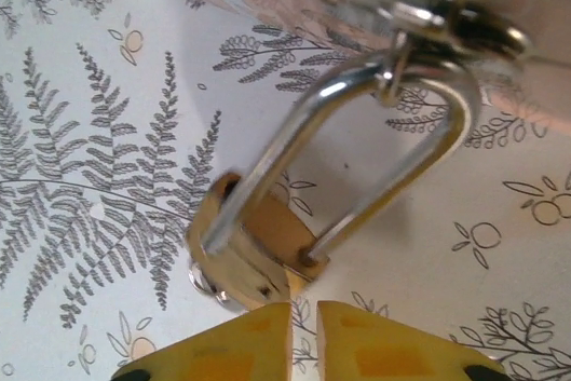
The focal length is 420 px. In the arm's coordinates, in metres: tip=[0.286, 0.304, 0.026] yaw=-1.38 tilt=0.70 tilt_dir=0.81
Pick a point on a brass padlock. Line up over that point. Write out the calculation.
Brass padlock: at (248, 254)
Where the gripper would land: (327, 309)
Offset right in the image ≈ -0.011 m
Offset up in the image ≈ 0.015 m
Image right, in the arm's axes = (cos(yaw), sin(yaw)) = (cos(-1.38), sin(-1.38)) = (0.190, -0.982)
Image up, in the arm's axes = (-sin(yaw), cos(yaw)) = (0.982, 0.190)
Move = offset right × image right + offset up × image up = -0.011 × (0.190, -0.982) + 0.015 × (0.982, 0.190) = (0.013, 0.014) m
Target = tip + move = (0.286, 0.304) + (0.013, 0.014) = (0.299, 0.318) m
Distance to move = √(0.013² + 0.014²) = 0.019 m
Lined up before the move (within 0.02 m)? 0.019 < 0.02, so yes
